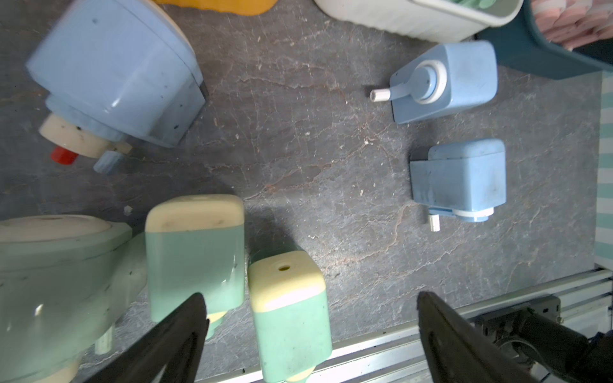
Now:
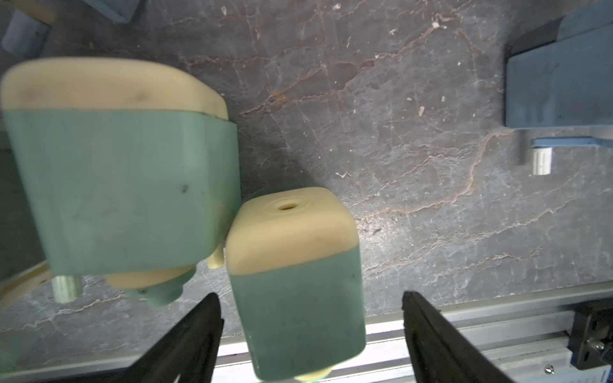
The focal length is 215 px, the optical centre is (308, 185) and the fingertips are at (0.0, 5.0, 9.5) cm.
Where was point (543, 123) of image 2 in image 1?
[429, 203]
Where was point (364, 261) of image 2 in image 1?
[329, 298]
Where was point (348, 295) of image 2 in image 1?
[321, 319]
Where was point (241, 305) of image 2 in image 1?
[260, 331]
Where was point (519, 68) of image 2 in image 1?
[415, 169]
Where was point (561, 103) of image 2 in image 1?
[434, 193]
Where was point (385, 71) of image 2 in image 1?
[338, 169]
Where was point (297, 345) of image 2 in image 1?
[292, 354]
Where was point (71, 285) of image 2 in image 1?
[110, 338]
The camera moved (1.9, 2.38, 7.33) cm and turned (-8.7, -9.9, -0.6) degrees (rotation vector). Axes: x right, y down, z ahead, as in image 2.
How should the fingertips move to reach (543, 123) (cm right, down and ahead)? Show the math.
Same point in image 1: (429, 203)
Lens distortion: small
With the camera's turn undone = (429, 203) rotated by (8.7, 9.9, 0.6) degrees = (483, 172)
Shift in x = 483 − 543 = -60 px
Pixels from centre = 483 − 308 = 175 px
Depth = (focal length × move right − pixels from centre × move ahead) ÷ shift = (215 × 1.9 − 175 × 7.33) ÷ (-60) = (408.5 − 1282.75) ÷ (-60) = -874.25 ÷ (-60) = 14.6 cm
Right of the camera ≈ 16.0 cm
Down from the camera ≈ -3.9 cm
From the fingertips = (right, down, depth) − fingertips = (16.0, -3.9, 14.6) − (0.0, 5.0, 9.5) = (16.0, -8.9, 5.1) cm
Between the fingers? no
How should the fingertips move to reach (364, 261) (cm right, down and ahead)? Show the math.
Same point in image 1: (329, 298)
Lens distortion: small
With the camera's turn undone = (329, 298) rotated by (8.7, 9.9, 0.6) degrees = (364, 262)
Shift in y = 262 − 261 = 1 px, too small to triangulate
Estimated depth ≈ 17.3 cm
Right of the camera ≈ 4.5 cm
Down from the camera ≈ 5.7 cm
From the fingertips = (right, down, depth) − fingertips = (4.5, 5.7, 17.3) − (0.0, 5.0, 9.5) = (4.5, 0.7, 7.8) cm
Between the fingers? no
